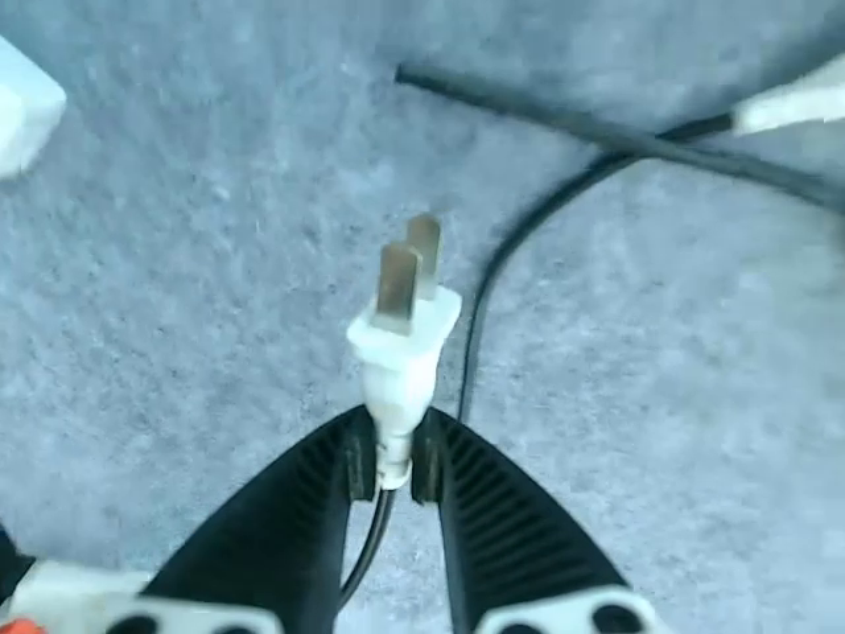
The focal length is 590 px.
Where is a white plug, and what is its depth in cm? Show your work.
Position in the image: (398, 336)
Endpoints: (347, 334), (437, 361)
Span in pixels = √((437 - 347)² + (361 - 334)²) = 94 px
True span ≈ 1.8 cm
Distance from the camera = focal length × true span / span in pixels = 590 × 1.8 / 94 = 11.3 cm
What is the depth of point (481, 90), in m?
0.148
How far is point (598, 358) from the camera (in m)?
0.190
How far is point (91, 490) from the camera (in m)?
0.238
